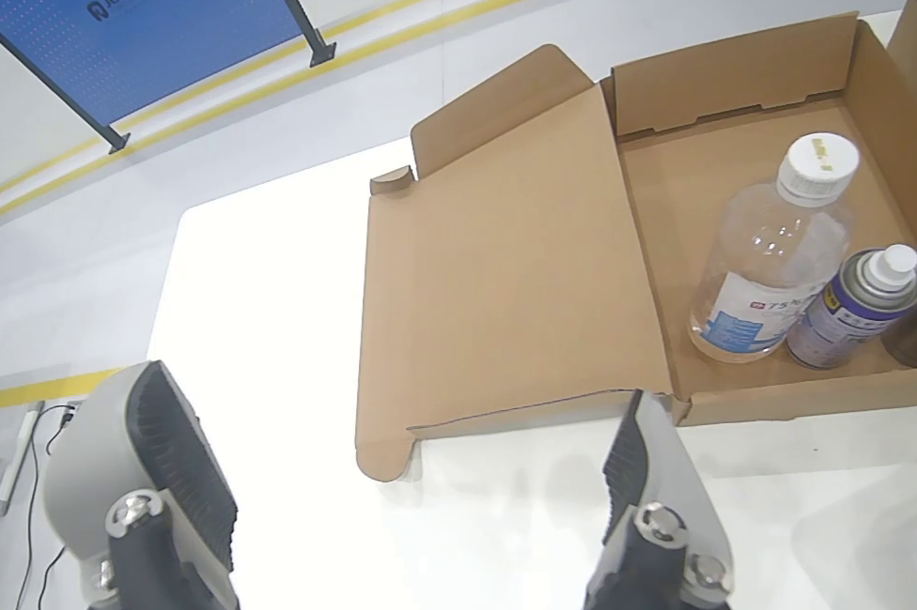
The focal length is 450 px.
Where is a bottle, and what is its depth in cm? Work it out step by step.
Location: (767, 266)
Endpoints: (719, 226), (836, 268)
Size in pixels = sqrt((836 - 719)^2 + (268 - 226)^2) = 124 px
Actual size ≈ 6.2 cm
Depth = focal length * actual size / size in pixels = 450 * 6.2 / 124 = 22.5 cm
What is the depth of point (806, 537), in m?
0.286
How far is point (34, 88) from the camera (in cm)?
242.2
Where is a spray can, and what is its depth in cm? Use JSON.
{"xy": [846, 306], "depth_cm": 25.3}
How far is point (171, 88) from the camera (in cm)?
248.7
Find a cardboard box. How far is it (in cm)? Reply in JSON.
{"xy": [732, 107], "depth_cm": 40.0}
